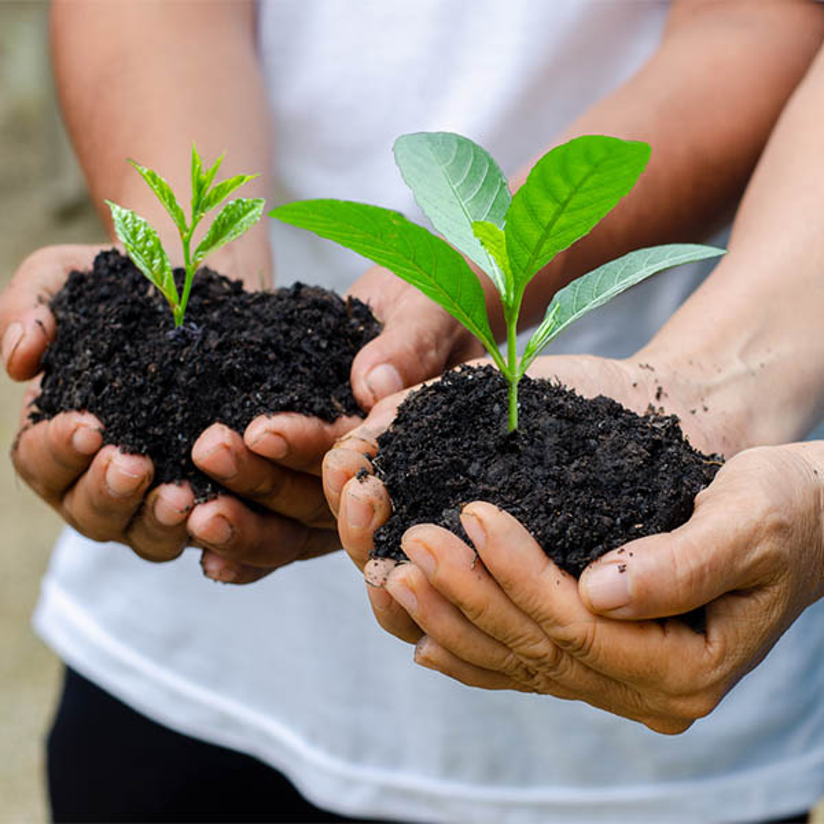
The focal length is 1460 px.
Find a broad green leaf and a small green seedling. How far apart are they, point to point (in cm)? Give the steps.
Broad green leaf: pixel (398, 253), depth ~ 49.0 cm
Small green seedling: pixel (500, 231), depth ~ 48.1 cm
Offset across the image ~ 3.4 cm
Depth offset = 49.0 - 48.1 = 0.9 cm
Straight-line distance = sqrt(offset across the image**2 + depth offset**2) = sqrt(3.4**2 + 0.9**2) = 3.5 cm
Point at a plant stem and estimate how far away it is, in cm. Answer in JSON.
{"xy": [512, 368], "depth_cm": 50.8}
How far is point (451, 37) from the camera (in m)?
0.685
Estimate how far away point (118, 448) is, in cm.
56.9
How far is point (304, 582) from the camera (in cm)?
73.1
